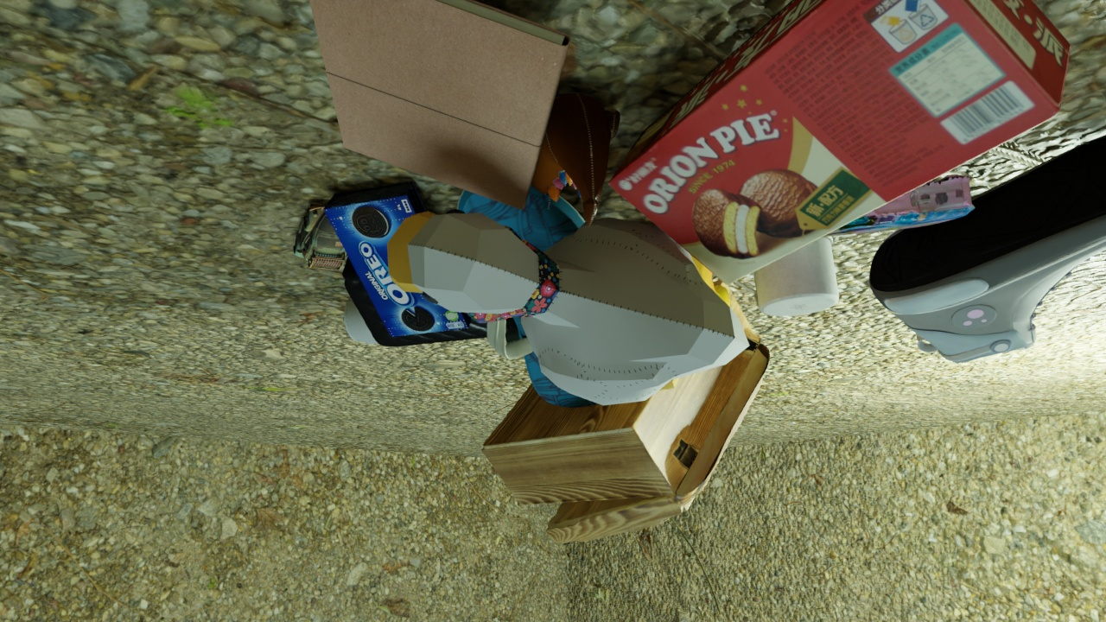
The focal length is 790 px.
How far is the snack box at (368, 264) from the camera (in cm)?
71.0
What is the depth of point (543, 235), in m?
0.70
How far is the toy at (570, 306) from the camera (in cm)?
58.6
